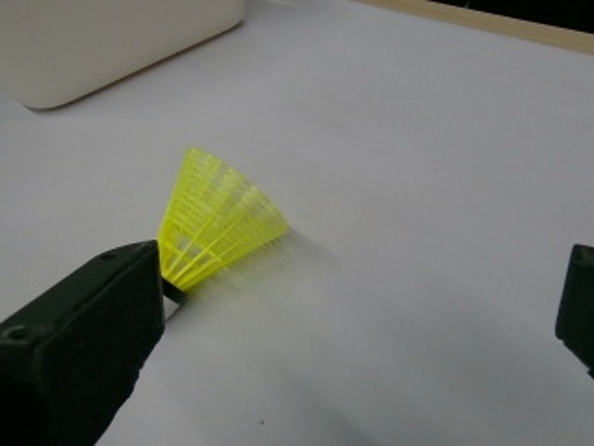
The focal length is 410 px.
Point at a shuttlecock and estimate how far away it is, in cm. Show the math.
Pixel: (214, 222)
Endpoints: (179, 171), (232, 263)
Apparent size = sqrt((232 - 179)^2 + (263 - 171)^2) = 106 px
Actual size ≈ 5.1 cm
Depth = focal length * actual size / apparent size = 410 * 5.1 / 106 = 19.7 cm
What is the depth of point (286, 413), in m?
0.16
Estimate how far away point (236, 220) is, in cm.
18.4
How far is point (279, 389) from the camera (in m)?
0.17
